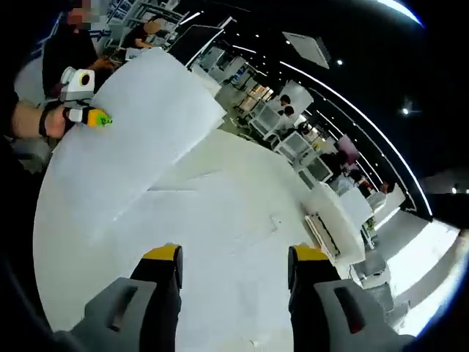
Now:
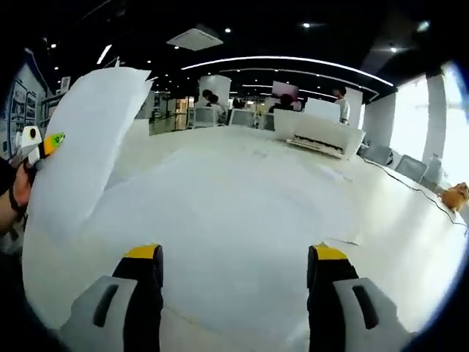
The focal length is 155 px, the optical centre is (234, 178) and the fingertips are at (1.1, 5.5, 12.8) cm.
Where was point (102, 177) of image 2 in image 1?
[140, 191]
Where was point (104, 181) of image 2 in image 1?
[140, 194]
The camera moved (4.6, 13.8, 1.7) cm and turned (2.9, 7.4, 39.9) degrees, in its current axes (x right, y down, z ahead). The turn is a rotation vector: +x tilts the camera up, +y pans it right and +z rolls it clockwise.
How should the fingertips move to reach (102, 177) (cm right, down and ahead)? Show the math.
Match in image 1: (140, 191)
Lens distortion: too large to triangulate
Depth ≈ 14.4 cm
Right of the camera ≈ -16.8 cm
Down from the camera ≈ -0.1 cm
Offset = (right, down, depth) - fingertips = (-16.8, -0.1, 14.4) - (1.1, 5.5, 12.8) = (-17.9, -5.6, 1.6) cm
Between the fingers? no
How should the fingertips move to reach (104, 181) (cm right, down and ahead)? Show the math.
Match in image 1: (140, 194)
Lens distortion: too large to triangulate
Depth ≈ 14.8 cm
Right of the camera ≈ -17.0 cm
Down from the camera ≈ 0.4 cm
Offset = (right, down, depth) - fingertips = (-17.0, 0.4, 14.8) - (1.1, 5.5, 12.8) = (-18.1, -5.1, 2.0) cm
Between the fingers? no
